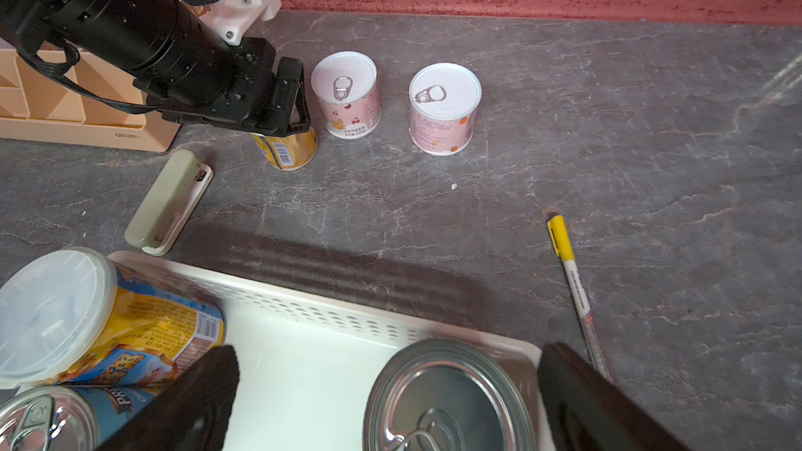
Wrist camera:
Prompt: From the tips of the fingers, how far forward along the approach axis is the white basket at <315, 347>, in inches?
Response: about 5.3 inches

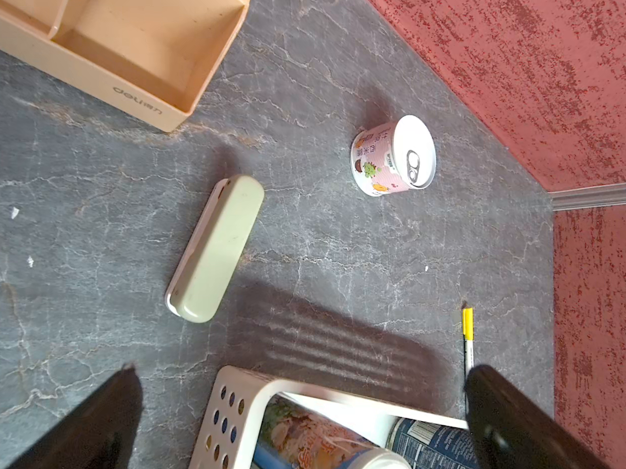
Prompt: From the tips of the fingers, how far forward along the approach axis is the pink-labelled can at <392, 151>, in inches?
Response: about 10.3 inches

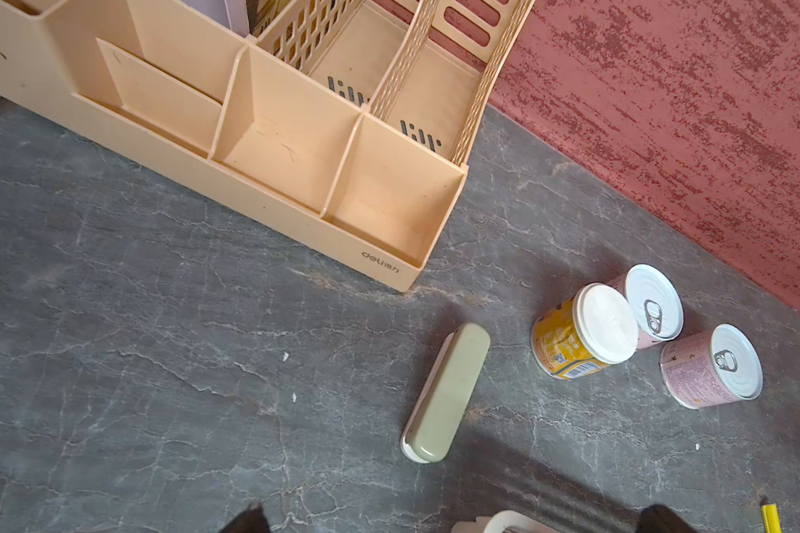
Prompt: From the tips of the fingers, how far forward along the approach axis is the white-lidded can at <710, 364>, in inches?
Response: about 10.2 inches

